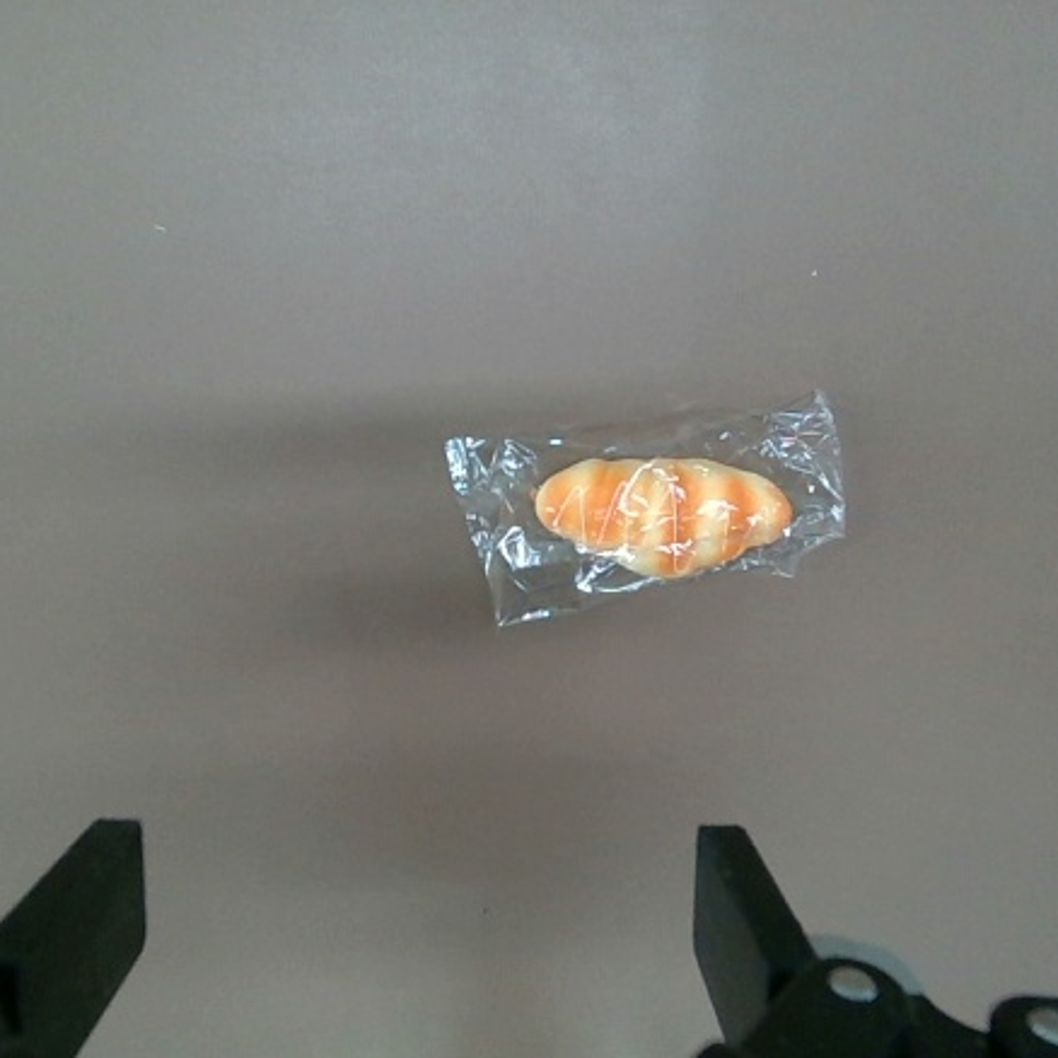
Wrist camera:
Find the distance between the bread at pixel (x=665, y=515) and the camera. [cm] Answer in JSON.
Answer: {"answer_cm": 46.8}
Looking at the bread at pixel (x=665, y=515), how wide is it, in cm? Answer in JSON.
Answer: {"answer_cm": 5.9}
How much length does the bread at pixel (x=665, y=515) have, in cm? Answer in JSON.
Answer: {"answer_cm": 12.8}
